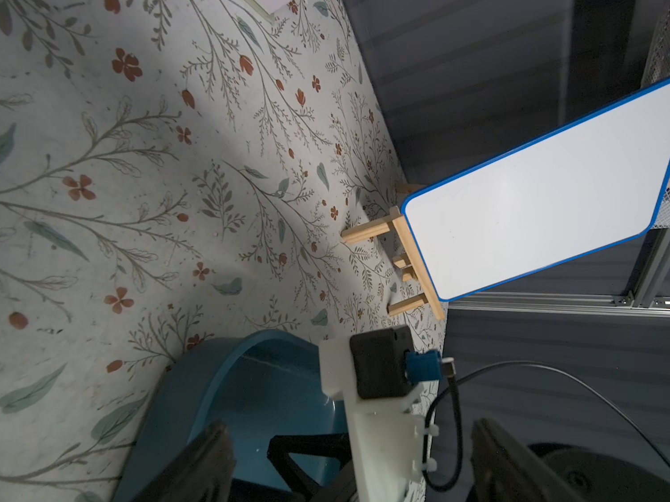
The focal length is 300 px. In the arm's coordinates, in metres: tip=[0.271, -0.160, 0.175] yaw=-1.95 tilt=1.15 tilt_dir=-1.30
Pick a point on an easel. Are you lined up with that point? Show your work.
Easel: at (392, 223)
Where the gripper would land if lowered straight down: (111, 376)
Gap right in the image ≈ 0.256 m
Gap up in the image ≈ 0.131 m
Image right, in the arm's axes = (cos(yaw), sin(yaw)) = (cos(-1.95), sin(-1.95)) = (-0.370, -0.929)
Image up, in the arm's axes = (-sin(yaw), cos(yaw)) = (0.929, -0.370)
Move = gap right × image right + gap up × image up = 0.256 × (-0.370, -0.929) + 0.131 × (0.929, -0.370) = (0.027, -0.286) m
Goal = tip + move = (0.271, -0.160) + (0.027, -0.286) = (0.298, -0.446) m
Length of the move = √(0.027² + (-0.286)²) = 0.287 m
Lined up (within 0.02 m)? 0.287 ≥ 0.02, so no
